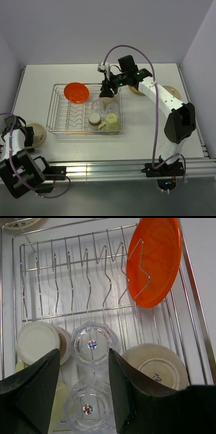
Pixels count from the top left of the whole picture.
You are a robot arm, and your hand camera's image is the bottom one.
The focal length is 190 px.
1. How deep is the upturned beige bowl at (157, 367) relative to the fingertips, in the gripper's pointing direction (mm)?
48
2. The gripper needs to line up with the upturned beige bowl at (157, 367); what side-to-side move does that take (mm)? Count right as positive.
+100
